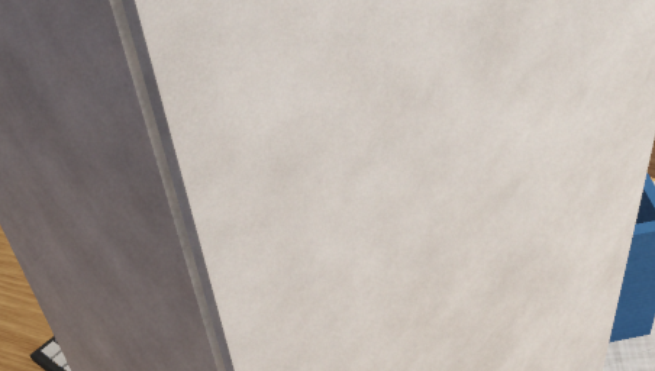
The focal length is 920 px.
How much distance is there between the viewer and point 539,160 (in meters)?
0.477

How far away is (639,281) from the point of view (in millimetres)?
909

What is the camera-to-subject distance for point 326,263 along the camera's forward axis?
0.389 meters

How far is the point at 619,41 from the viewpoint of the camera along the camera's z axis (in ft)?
1.551
